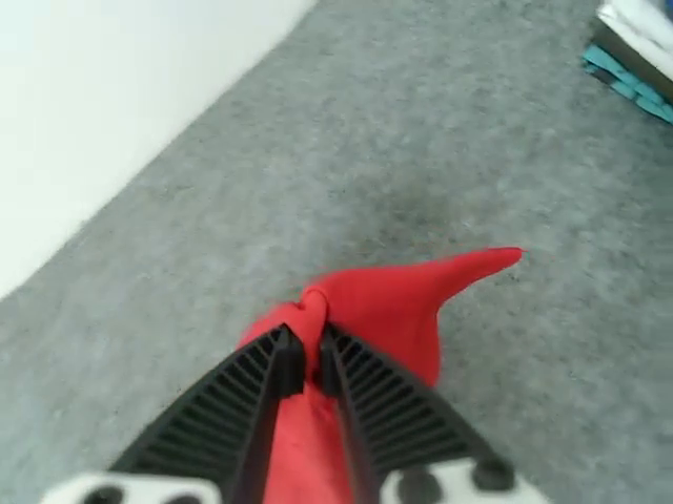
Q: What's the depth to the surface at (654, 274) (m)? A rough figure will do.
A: Looks like 0.30 m.
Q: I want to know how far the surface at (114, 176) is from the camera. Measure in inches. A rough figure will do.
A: The camera is 18 in from the surface at (114, 176).
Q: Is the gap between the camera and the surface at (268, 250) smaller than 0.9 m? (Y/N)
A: Y
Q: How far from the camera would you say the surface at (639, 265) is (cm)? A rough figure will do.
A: It's 31 cm away.
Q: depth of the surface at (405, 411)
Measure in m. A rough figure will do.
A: I'd say 0.10 m.
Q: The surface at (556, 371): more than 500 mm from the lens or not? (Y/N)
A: N
